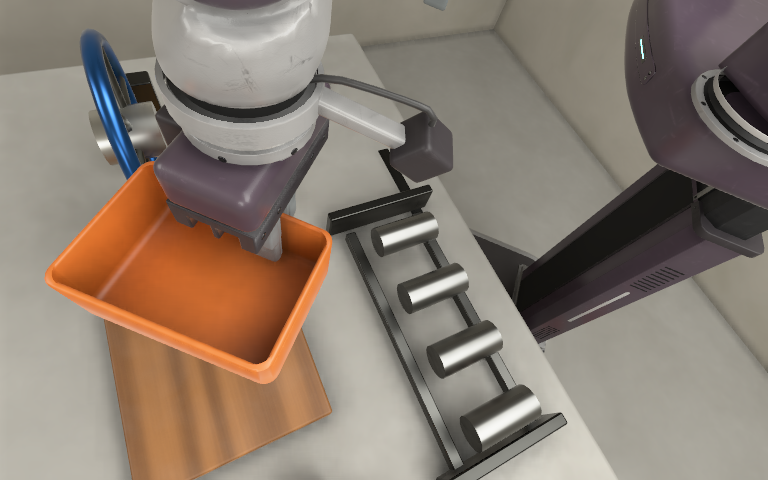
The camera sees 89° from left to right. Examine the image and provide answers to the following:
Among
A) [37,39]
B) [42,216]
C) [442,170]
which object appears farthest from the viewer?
[37,39]

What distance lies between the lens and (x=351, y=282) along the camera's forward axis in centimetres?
59.5

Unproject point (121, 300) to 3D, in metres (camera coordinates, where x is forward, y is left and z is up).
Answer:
(0.270, 0.181, -0.042)

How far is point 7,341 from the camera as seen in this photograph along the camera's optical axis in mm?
476

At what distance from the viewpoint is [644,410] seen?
1.415m

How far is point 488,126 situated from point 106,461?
6.270 ft

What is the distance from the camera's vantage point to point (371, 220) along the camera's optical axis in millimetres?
638

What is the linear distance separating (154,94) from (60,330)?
0.323 m

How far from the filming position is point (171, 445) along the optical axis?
438 mm

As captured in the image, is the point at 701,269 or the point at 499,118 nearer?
the point at 701,269

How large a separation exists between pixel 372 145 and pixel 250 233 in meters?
0.562

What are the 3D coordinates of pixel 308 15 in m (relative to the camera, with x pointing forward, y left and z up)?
(0.128, 0.025, 0.073)

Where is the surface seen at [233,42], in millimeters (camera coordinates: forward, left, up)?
(122, 47, 61)

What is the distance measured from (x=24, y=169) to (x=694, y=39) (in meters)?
0.900

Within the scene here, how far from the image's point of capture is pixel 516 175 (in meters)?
1.836

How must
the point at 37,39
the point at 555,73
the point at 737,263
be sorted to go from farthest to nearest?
the point at 555,73 → the point at 737,263 → the point at 37,39

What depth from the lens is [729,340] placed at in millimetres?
1628

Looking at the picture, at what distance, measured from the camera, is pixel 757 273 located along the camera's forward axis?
152.0 cm

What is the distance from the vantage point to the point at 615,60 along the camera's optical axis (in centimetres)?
176.5

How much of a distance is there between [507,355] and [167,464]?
457 mm

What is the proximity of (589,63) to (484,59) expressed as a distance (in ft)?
1.827

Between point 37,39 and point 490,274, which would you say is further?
point 37,39

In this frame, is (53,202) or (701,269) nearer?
(53,202)
